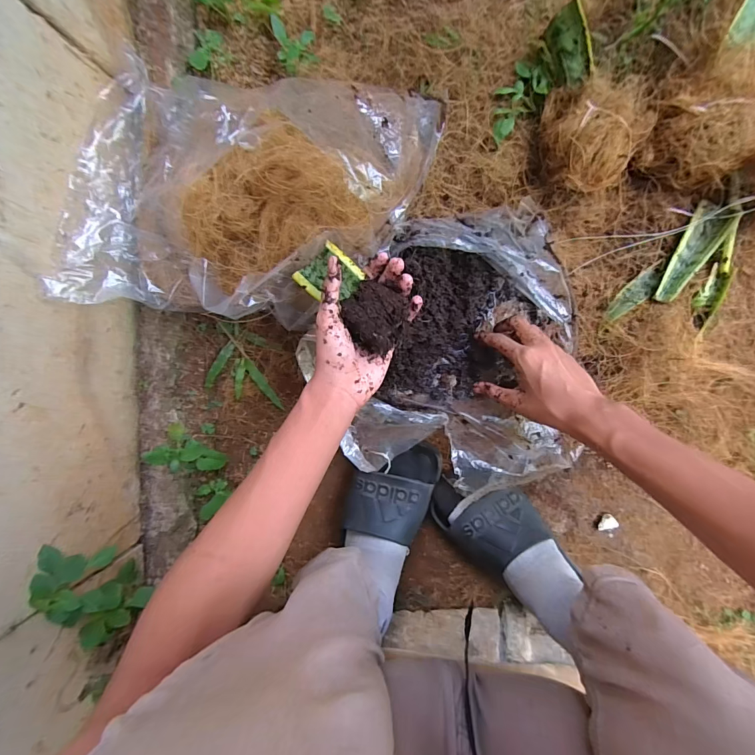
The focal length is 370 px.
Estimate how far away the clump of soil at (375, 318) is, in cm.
38.0
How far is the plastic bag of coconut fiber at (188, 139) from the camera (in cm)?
42.4
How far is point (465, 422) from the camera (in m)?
0.444
